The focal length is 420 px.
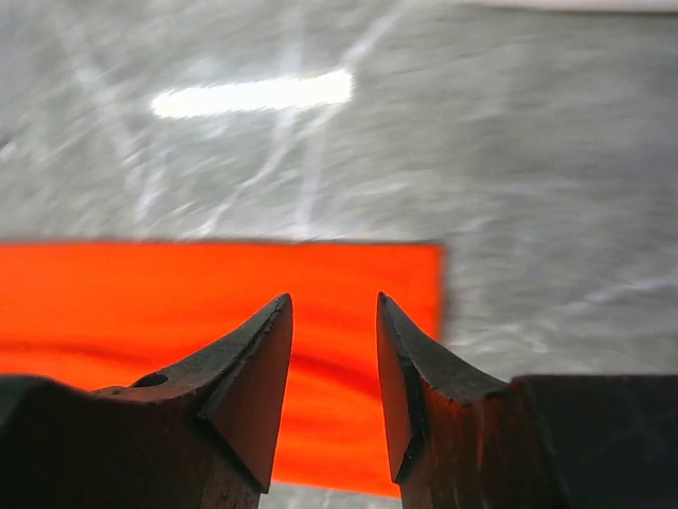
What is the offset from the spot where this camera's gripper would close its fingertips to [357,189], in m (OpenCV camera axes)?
(0.011, -0.054, 0.083)

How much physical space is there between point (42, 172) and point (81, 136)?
0.145ft

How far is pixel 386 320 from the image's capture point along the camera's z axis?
0.117 metres

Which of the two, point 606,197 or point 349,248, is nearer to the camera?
point 606,197

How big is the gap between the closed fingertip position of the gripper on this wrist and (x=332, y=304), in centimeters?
10.9

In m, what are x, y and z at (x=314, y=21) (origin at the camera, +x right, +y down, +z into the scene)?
(-0.017, -0.116, 0.207)

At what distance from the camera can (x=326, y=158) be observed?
9.07 inches

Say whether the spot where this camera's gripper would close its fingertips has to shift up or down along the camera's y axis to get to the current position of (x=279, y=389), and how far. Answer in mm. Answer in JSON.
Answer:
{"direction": "down", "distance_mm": 22}

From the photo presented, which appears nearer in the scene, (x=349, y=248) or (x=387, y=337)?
(x=387, y=337)

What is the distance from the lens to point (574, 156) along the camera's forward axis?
202mm

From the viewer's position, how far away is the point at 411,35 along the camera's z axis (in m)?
0.200

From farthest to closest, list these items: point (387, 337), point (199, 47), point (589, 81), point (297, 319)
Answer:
point (297, 319) → point (199, 47) → point (589, 81) → point (387, 337)

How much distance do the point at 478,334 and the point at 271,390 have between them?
0.167 metres

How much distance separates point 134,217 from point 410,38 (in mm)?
202

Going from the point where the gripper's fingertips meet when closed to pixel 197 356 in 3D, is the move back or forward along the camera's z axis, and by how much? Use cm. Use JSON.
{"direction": "back", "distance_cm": 5.9}

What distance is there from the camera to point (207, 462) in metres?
0.064

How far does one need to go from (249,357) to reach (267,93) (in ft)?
0.576

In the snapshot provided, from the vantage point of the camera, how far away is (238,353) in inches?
3.61

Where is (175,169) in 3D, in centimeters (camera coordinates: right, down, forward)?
(-10.5, -5.1, 25.3)

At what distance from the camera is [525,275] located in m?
0.228

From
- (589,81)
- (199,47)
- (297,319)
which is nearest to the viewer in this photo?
(589,81)

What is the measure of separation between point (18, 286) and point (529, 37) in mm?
375

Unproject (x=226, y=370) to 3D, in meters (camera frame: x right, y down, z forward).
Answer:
(-0.024, 0.023, 0.081)

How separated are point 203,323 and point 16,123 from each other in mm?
178

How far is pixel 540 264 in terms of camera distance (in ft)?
0.736

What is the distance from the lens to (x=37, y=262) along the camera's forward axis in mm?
301
